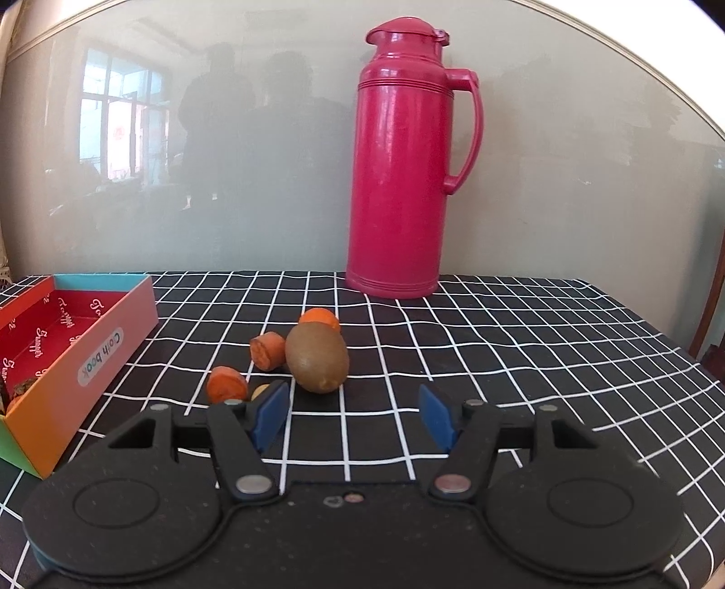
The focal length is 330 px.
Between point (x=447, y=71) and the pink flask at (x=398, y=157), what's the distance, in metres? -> 0.134 m
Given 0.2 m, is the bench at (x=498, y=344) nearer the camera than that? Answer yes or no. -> no
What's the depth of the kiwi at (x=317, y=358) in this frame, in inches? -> 9.4 in
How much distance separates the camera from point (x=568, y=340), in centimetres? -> 34.7 cm
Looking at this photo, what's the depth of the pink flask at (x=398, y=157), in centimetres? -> 37.3 cm
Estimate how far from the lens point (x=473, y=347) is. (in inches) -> 12.8 in
